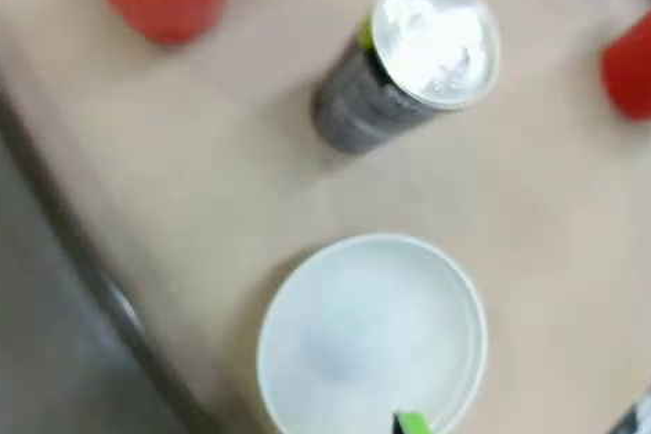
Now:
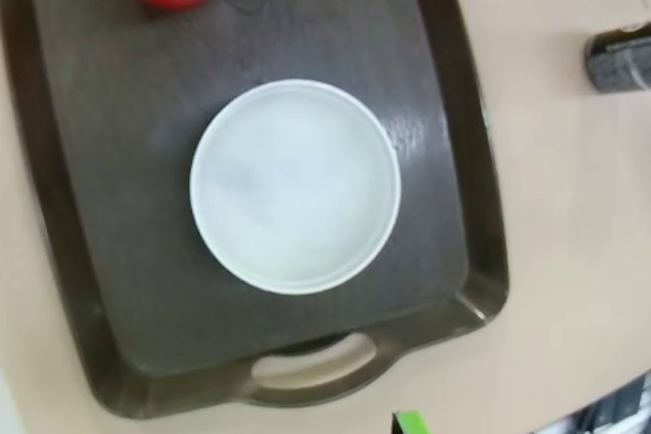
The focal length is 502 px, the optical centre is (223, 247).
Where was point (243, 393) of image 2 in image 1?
out of view
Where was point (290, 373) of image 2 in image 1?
out of view
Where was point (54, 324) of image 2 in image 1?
out of view
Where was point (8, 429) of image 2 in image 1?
out of view
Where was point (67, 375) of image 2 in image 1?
out of view
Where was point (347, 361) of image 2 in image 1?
out of view
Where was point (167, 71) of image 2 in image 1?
out of view
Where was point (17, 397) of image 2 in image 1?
out of view
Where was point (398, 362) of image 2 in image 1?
out of view
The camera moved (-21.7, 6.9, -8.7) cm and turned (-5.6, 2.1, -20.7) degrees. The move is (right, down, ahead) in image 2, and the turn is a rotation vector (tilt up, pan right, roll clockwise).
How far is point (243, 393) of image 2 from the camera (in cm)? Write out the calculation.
In image 1: out of view, so can't triangulate
Depth ≈ 32.6 cm
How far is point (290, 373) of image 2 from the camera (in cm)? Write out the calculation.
In image 1: out of view, so can't triangulate
Depth ≈ 34.6 cm
